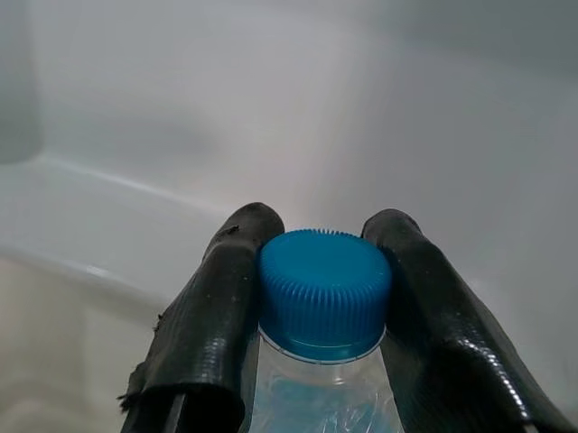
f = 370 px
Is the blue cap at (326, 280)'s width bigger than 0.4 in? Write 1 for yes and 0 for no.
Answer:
1
